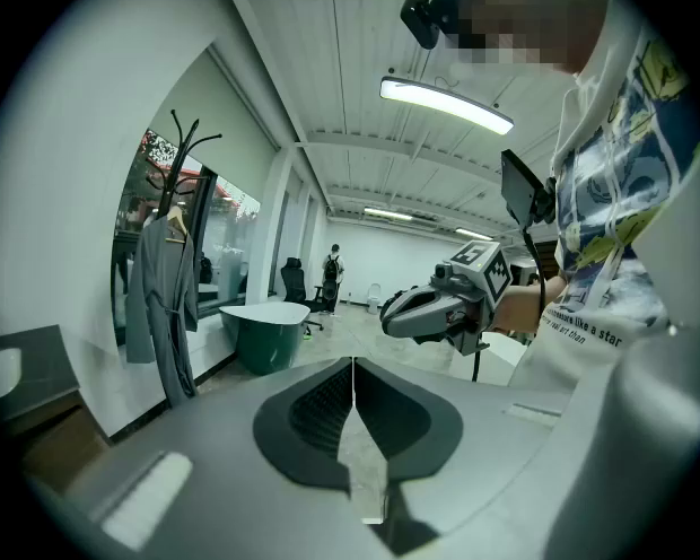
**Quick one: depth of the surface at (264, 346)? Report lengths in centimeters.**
Approx. 121.8cm.

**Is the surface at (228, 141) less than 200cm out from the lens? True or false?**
True.

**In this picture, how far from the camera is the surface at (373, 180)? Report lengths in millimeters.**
Approx. 2986mm.

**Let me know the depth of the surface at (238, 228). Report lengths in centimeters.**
Approx. 170.7cm.

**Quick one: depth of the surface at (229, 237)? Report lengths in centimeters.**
Approx. 160.5cm.

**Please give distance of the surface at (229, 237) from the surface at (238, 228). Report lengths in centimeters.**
Approx. 16.7cm.

